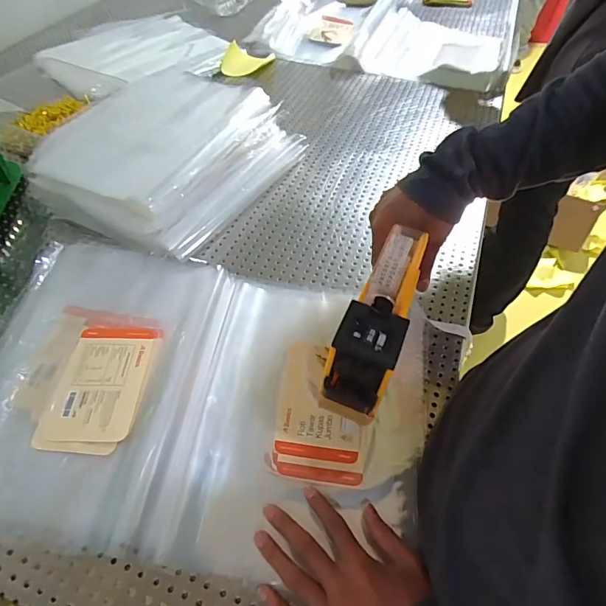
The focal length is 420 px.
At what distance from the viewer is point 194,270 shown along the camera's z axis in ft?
1.778

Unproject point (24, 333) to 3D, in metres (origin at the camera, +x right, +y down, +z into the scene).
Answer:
(-0.321, 0.035, 0.488)

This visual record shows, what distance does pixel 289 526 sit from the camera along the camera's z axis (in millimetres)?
373

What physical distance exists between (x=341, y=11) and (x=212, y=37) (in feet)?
1.224

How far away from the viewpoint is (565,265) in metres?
1.737

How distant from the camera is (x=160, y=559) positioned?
1.202ft

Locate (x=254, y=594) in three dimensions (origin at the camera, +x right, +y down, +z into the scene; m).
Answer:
(-0.041, 0.246, 0.356)

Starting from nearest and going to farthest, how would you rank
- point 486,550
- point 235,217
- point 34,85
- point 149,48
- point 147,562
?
point 486,550, point 147,562, point 235,217, point 34,85, point 149,48

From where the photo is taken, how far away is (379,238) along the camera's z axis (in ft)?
1.431

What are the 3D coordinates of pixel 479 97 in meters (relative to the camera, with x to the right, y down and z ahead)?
(0.363, -0.422, 0.870)

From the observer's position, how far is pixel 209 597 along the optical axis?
0.355 metres

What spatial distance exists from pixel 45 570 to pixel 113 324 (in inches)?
9.56

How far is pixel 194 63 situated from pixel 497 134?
2.415 feet

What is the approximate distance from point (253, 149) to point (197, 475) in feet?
1.488

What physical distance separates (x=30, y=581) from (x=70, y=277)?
0.323m

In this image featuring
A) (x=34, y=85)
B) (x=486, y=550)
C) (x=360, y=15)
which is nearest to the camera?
(x=486, y=550)

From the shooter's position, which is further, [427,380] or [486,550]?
[427,380]

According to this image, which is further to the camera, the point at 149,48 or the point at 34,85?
the point at 149,48

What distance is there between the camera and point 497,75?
0.941 metres

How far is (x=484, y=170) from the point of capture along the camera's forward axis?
1.282ft

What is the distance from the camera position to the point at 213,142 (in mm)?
586

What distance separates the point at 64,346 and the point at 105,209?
7.13 inches

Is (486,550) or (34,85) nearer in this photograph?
(486,550)
